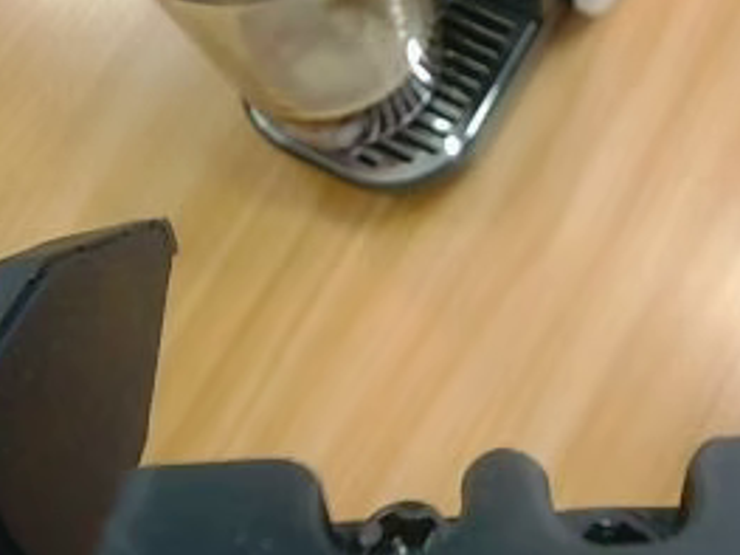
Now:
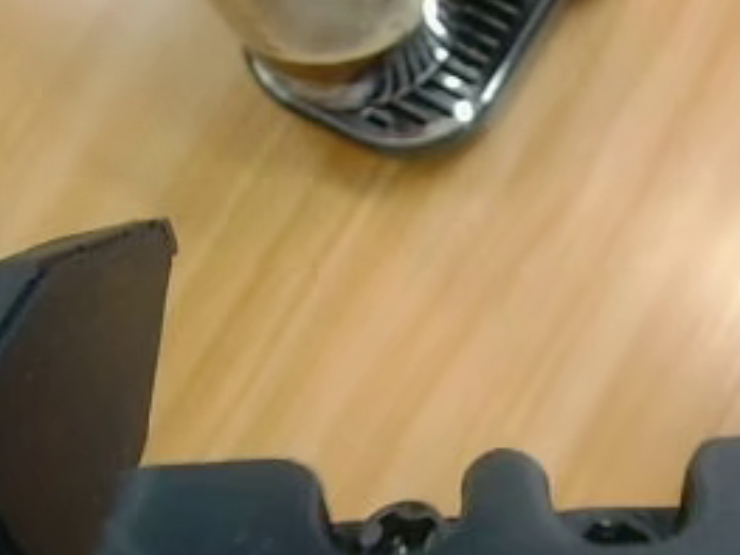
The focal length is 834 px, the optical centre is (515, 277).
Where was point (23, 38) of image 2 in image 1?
[37, 88]
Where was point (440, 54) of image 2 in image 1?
[424, 96]
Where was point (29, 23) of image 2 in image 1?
[42, 75]
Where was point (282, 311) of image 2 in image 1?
[280, 340]
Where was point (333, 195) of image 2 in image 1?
[328, 230]
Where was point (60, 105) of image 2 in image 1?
[71, 151]
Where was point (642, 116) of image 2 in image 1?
[618, 148]
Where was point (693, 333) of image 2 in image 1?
[670, 353]
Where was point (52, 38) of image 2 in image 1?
[63, 88]
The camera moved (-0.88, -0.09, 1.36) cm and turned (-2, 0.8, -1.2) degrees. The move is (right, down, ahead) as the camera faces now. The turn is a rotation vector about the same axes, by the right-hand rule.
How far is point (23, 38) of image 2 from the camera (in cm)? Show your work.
In image 1: (37, 88)
Lens distortion: small
With the camera's turn undone = (37, 88) rotated by (2, -0.8, 1.2) degrees = (22, 45)
Parallax in y = 45 − 38 = 7 px, too small to triangulate
Depth ≈ 28.2 cm
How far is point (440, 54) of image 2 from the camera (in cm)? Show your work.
In image 1: (424, 96)
Lens distortion: small
With the camera's turn undone = (424, 96) rotated by (2, -0.8, 1.2) degrees = (416, 63)
Parallax in x = 416 − 440 = -24 px
Pixels from centre = 416 − 515 = -99 px
Depth = (focal length × move right − pixels from centre × move ahead) / parallax = (834 × (-0.88) − (-99) × 1.36) / (-24) = (-733.92 − (-134.64)) / (-24) = -599.28 / (-24) = 25.0 cm
